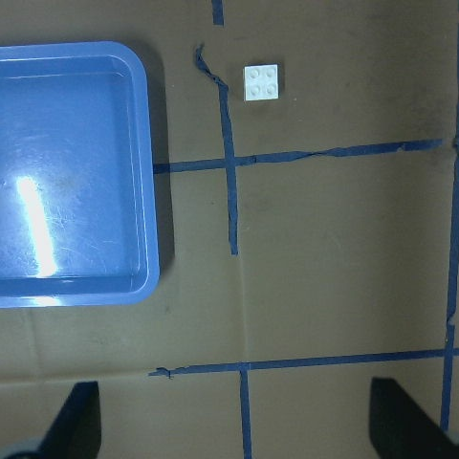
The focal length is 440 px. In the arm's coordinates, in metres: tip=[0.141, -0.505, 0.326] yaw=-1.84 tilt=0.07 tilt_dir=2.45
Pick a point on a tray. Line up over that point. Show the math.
Tray: pixel (23, 195)
Going straight down, the gripper lands at: (218, 229)
Gap right in the image ~ -0.211 m
Gap up in the image ~ 0.043 m
Image right, in the arm's axes = (cos(yaw), sin(yaw)) = (cos(-1.84), sin(-1.84)) = (-0.266, -0.964)
Image up, in the arm's axes = (-sin(yaw), cos(yaw)) = (0.964, -0.266)
Move = gap right * image right + gap up * image up = -0.211 * (-0.266, -0.964) + 0.043 * (0.964, -0.266) = (0.098, 0.192) m
New position = tip + move = (0.141, -0.505) + (0.098, 0.192) = (0.239, -0.313) m
Distance to move = sqrt(0.098**2 + 0.192**2) = 0.216 m
Lined up before the move (within 0.02 m)? 0.216 >= 0.02, so no
